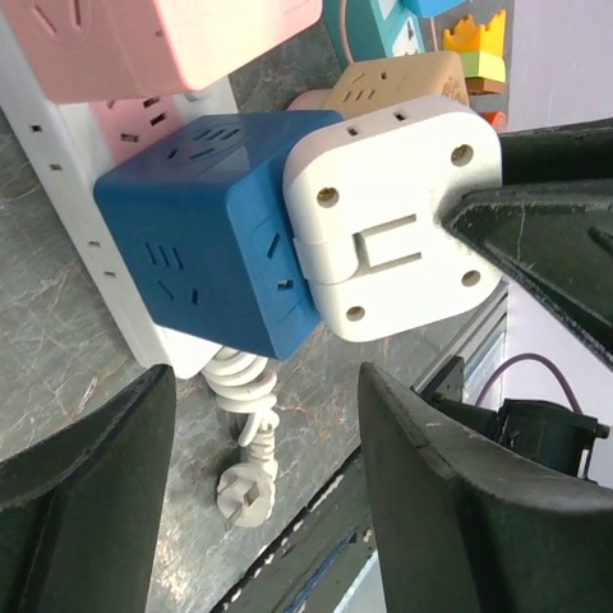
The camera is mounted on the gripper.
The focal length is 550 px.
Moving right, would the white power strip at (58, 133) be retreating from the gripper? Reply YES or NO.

NO.

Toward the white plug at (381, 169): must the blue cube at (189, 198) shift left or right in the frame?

Right.

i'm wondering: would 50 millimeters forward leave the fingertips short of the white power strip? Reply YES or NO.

YES.

